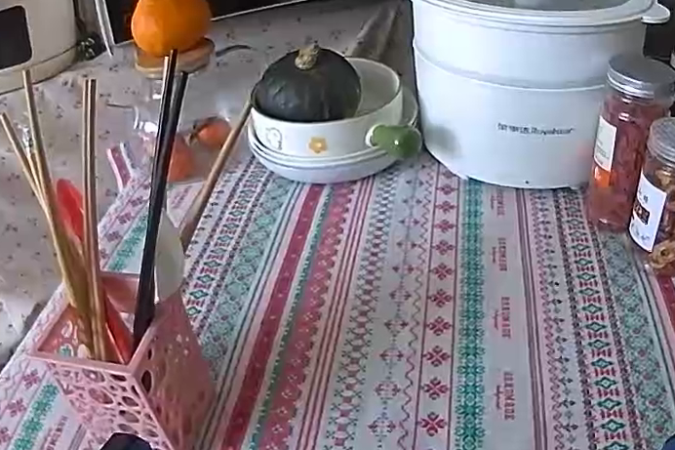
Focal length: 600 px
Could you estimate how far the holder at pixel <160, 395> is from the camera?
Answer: 316 millimeters
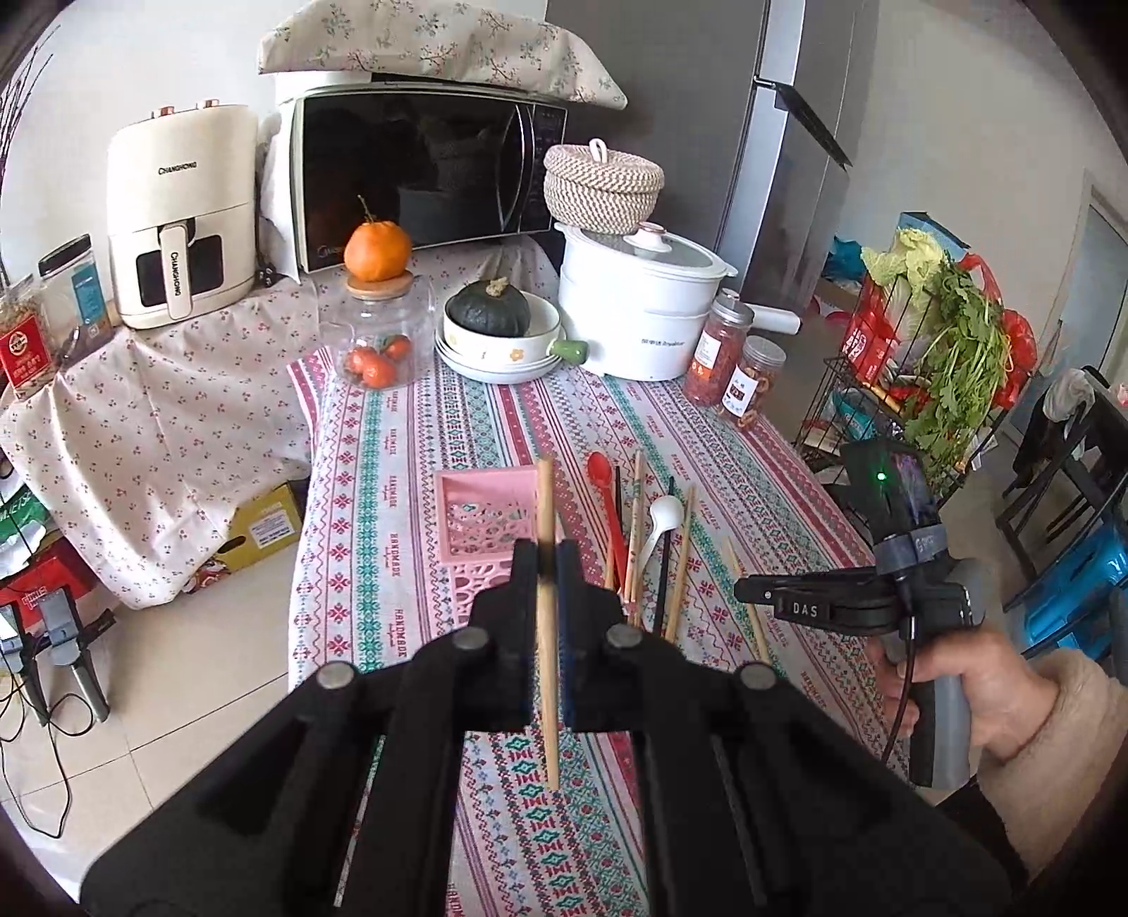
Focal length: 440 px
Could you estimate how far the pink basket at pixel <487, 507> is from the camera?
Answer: 305 millimeters
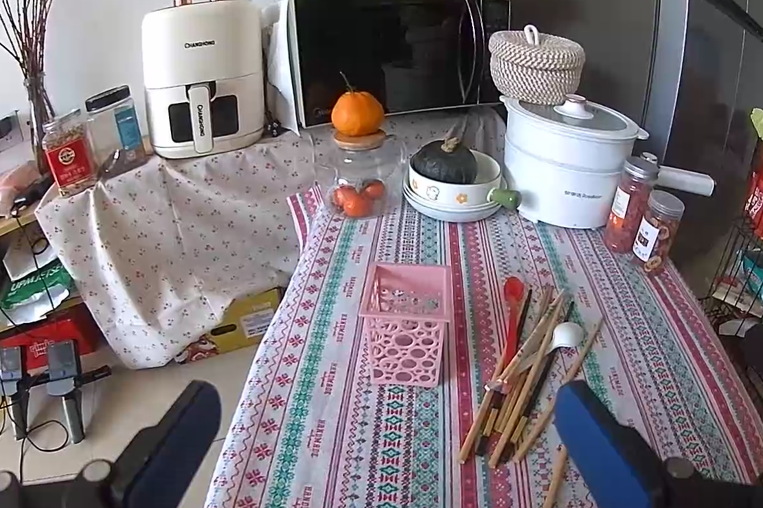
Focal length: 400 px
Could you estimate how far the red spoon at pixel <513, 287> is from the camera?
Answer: 488 millimeters
